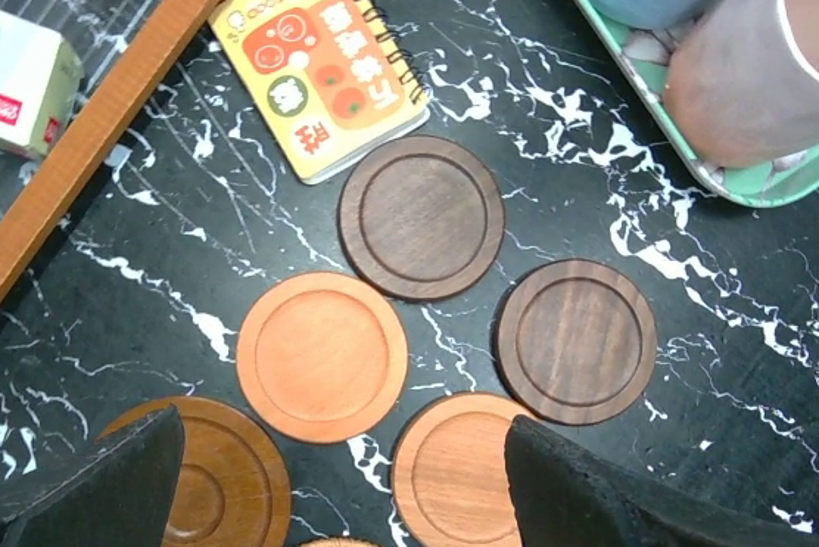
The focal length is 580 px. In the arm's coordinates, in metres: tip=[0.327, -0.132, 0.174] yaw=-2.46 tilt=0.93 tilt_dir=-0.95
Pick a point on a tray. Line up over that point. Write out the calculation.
Tray: pixel (775, 183)
Where the gripper would land: (323, 405)
Error right in the picture ≈ 0.251 m
Error up in the picture ≈ 0.124 m
Picture right, in the arm's axes = (cos(yaw), sin(yaw)) = (cos(-2.46), sin(-2.46)) = (-0.777, -0.630)
Picture up, in the arm's axes = (-sin(yaw), cos(yaw)) = (0.630, -0.777)
Move = error right × picture right + error up × picture up = 0.251 × (-0.777, -0.630) + 0.124 × (0.630, -0.777) = (-0.117, -0.254) m
Goal = tip + move = (0.327, -0.132) + (-0.117, -0.254) = (0.210, -0.386) m
Distance to move = √((-0.117)² + (-0.254)²) = 0.280 m
Lined up before moving (within 0.02 m)? 0.280 ≥ 0.02, so no
